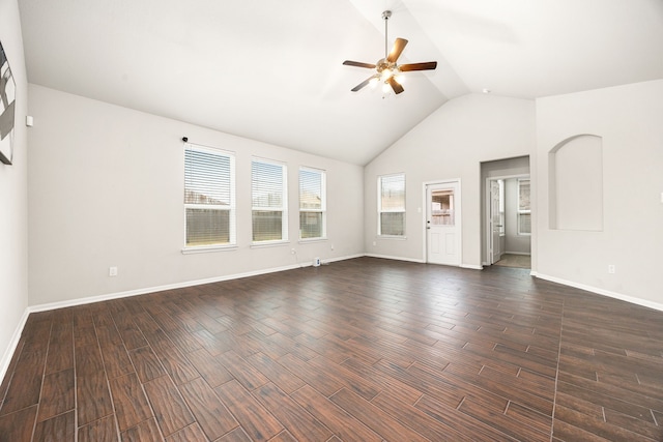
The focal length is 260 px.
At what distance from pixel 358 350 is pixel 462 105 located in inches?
233

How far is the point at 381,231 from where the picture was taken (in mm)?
7551

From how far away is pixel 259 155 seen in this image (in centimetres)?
531

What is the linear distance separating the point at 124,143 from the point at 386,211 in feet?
19.3

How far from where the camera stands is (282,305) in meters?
3.35

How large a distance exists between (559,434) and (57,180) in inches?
205

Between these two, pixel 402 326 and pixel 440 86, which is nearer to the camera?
pixel 402 326

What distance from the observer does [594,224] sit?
416 centimetres

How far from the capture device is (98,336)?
2.47m

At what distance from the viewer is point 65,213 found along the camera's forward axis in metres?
3.29

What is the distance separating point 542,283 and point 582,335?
91.2 inches

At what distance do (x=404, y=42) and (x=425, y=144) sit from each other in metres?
3.92

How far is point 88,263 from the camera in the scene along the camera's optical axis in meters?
3.45

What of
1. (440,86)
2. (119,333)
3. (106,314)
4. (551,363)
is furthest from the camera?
(440,86)

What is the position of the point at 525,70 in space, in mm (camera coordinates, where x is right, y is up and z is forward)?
(2934, 2269, 3938)

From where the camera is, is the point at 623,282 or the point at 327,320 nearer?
the point at 327,320

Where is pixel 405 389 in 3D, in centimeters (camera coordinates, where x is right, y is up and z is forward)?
(48, -109, 168)

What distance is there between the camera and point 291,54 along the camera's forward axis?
3.62 m

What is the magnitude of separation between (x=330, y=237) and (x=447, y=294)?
11.6 feet

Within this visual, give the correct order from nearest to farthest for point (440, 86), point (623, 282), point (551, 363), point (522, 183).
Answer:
1. point (551, 363)
2. point (623, 282)
3. point (440, 86)
4. point (522, 183)

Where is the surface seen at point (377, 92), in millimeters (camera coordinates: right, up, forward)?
(886, 2470, 5012)

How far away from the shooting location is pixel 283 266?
226 inches
